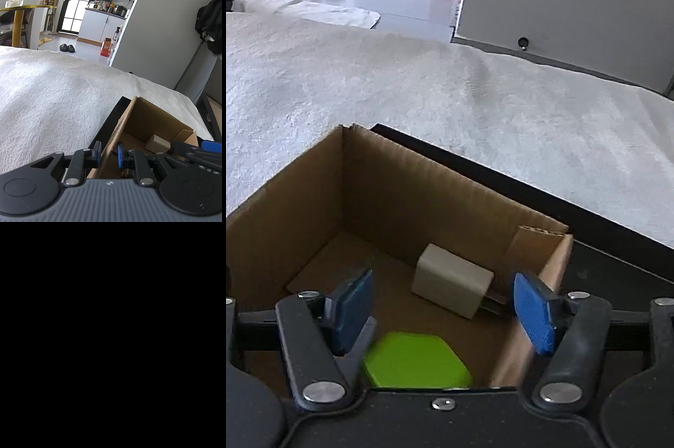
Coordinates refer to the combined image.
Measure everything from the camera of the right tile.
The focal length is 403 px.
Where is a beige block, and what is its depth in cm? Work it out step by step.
Position in the image: (453, 288)
Endpoints: (416, 266), (484, 297)
Size in the image = √((484 − 416)² + (297 − 266)²) = 75 px
True size ≈ 4.4 cm
Distance = focal length × true size ÷ size in the image = 403 × 4.4 ÷ 75 = 23.6 cm
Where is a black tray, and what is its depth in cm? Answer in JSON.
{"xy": [649, 251], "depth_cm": 29.7}
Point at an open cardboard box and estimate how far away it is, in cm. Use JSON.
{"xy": [390, 181], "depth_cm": 22.8}
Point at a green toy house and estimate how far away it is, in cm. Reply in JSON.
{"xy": [417, 361], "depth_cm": 17.6}
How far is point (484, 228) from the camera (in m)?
0.221
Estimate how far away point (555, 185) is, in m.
0.368
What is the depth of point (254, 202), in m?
0.178
